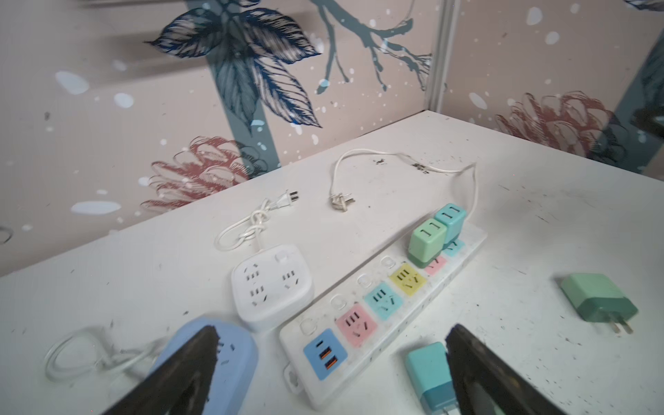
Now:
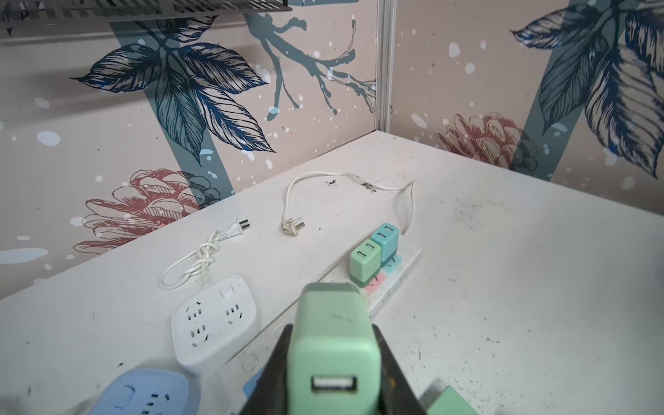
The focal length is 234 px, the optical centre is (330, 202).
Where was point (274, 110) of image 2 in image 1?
[325, 83]
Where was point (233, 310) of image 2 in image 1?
[289, 276]
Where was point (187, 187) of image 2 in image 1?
[238, 156]
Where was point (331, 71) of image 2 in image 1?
[385, 42]
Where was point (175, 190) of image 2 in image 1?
[228, 158]
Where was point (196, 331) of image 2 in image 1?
[255, 291]
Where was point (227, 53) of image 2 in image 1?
[284, 20]
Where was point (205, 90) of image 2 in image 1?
[261, 59]
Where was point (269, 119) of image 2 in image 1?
[318, 93]
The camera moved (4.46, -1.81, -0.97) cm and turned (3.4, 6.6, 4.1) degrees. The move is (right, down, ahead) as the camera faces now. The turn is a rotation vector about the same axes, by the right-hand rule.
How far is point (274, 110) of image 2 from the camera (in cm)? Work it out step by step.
Match in image 1: (325, 83)
Lens distortion: small, but non-square pixels can throw off triangulation
Estimated depth ~ 61.0 cm
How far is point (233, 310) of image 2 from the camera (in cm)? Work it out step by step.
Match in image 1: (289, 276)
Lens distortion: small
Without the rotation = (289, 276) rotated by (-3.4, -6.6, -4.1) degrees = (266, 298)
Shift in x = 266 - 233 = 33 px
Pixels from centre = 266 - 330 = -64 px
Depth = (focal length * move right - pixels from centre * move ahead) / shift = (234 * 4.46 - (-64) * (-0.97)) / 33 = (1043.64 - 62.08) / 33 = 981.56 / 33 = 29.7 cm
